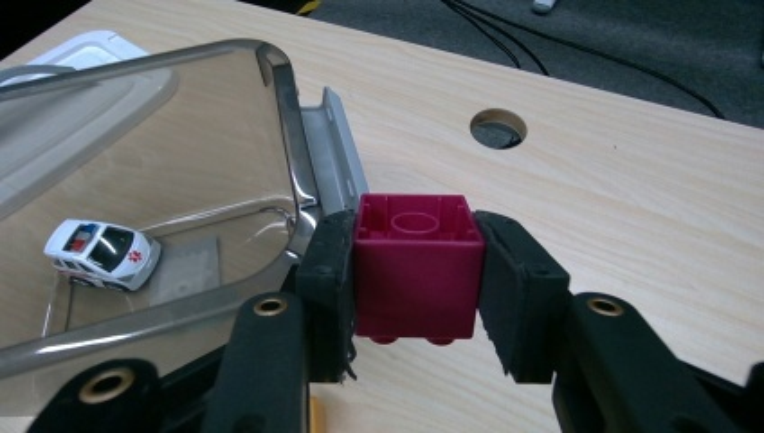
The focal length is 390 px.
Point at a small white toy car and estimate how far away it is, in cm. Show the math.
Pixel: (105, 255)
Edge pixels: (97, 285), (106, 224)
Size in pixels = √((106 - 97)² + (285 - 224)²) = 62 px
Physical size ≈ 4.3 cm
Distance = focal length × physical size / size in pixels = 390 × 4.3 / 62 = 27.0 cm
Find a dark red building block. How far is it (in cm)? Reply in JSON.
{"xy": [417, 239], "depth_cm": 9.5}
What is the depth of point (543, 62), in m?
1.338
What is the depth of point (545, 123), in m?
0.347
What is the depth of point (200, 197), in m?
0.309
